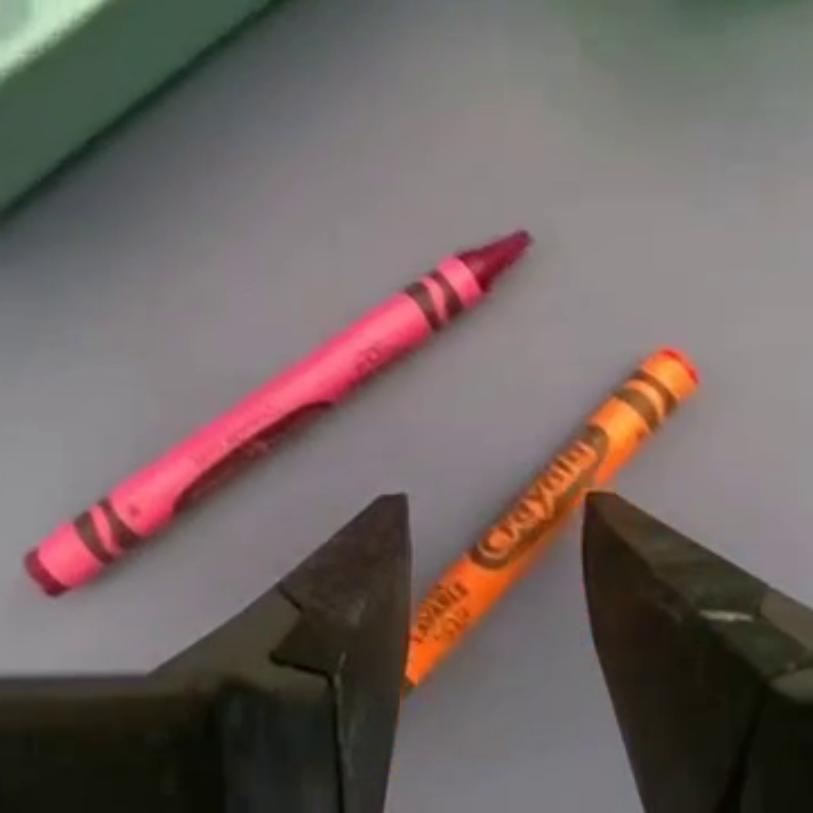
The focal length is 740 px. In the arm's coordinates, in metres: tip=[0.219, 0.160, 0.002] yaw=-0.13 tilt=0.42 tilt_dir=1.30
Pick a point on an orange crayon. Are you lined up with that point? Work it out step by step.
Orange crayon: pixel (488, 567)
Going straight down, the gripper lands at: (495, 524)
Gap right in the image ≈ -0.001 m
Gap up in the image ≈ -0.006 m
Image right, in the arm's axes = (cos(yaw), sin(yaw)) = (cos(-0.13), sin(-0.13)) = (0.992, -0.130)
Image up, in the arm's axes = (-sin(yaw), cos(yaw)) = (0.130, 0.992)
Move = gap right × image right + gap up × image up = -0.001 × (0.992, -0.130) + (-0.006) × (0.130, 0.992) = (-0.002, -0.006) m
New position = tip + move = (0.219, 0.160) + (-0.002, -0.006) = (0.217, 0.154) m
Distance to move = √((-0.002)² + (-0.006)²) = 0.006 m
Lined up (within 0.02 m)? 0.006 < 0.02, so yes
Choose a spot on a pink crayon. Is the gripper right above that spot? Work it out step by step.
Pink crayon: pixel (238, 439)
Going straight down, the gripper lands at: (495, 524)
Gap right in the image ≈ -0.040 m
Gap up in the image ≈ 0.013 m
Image right, in the arm's axes = (cos(yaw), sin(yaw)) = (cos(-0.13), sin(-0.13)) = (0.992, -0.130)
Image up, in the arm's axes = (-sin(yaw), cos(yaw)) = (0.130, 0.992)
Move = gap right × image right + gap up × image up = -0.040 × (0.992, -0.130) + 0.013 × (0.130, 0.992) = (-0.038, 0.018) m
New position = tip + move = (0.219, 0.160) + (-0.038, 0.018) = (0.181, 0.178) m
Distance to move = √((-0.038)² + 0.018²) = 0.042 m
Lined up (within 0.02 m)? 0.042 ≥ 0.02, so no
